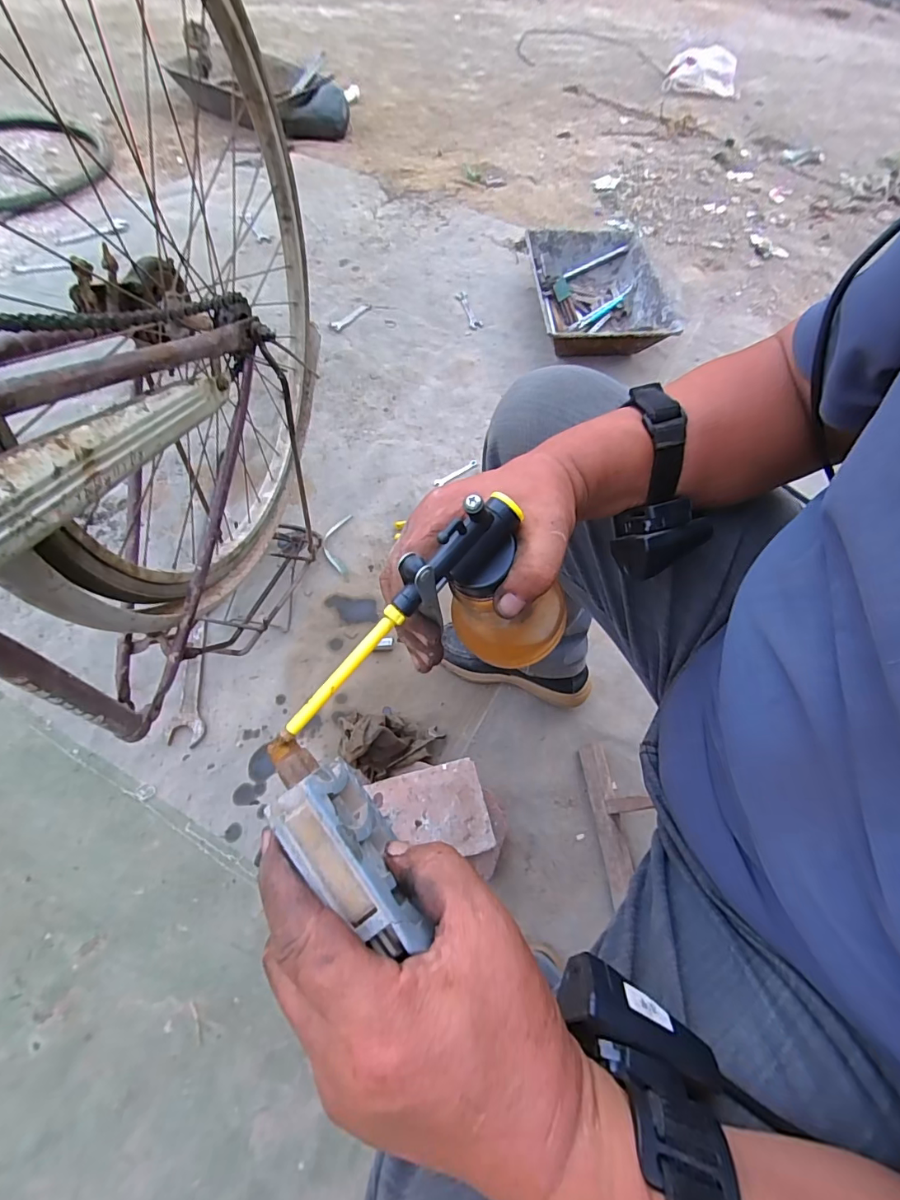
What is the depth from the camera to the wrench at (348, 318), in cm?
123.2
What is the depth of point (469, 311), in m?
1.28
